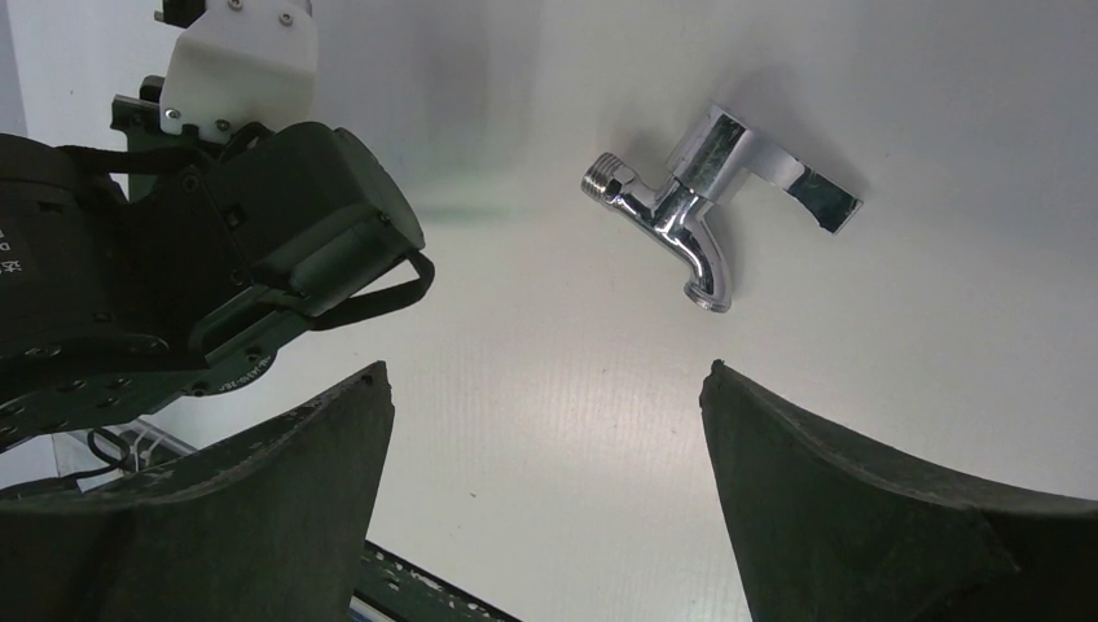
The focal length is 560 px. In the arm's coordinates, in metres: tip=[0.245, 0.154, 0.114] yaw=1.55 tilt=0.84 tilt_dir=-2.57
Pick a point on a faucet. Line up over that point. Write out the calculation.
Faucet: pixel (721, 152)
Going straight down, the gripper lands at: (681, 303)
Error right in the picture ~ 0.020 m
Error up in the picture ~ 0.060 m
Picture right, in the arm's axes = (cos(yaw), sin(yaw)) = (cos(1.55), sin(1.55)) = (0.021, 1.000)
Picture up, in the arm's axes = (-sin(yaw), cos(yaw)) = (-1.000, 0.021)
Move = error right * picture right + error up * picture up = 0.020 * (0.021, 1.000) + 0.060 * (-1.000, 0.021) = (-0.060, 0.021) m
New position = tip + move = (0.245, 0.154) + (-0.060, 0.021) = (0.185, 0.175) m
Distance to move = sqrt((-0.060)**2 + 0.021**2) = 0.064 m
Lined up before the move (within 0.02 m)? 0.064 >= 0.02, so no
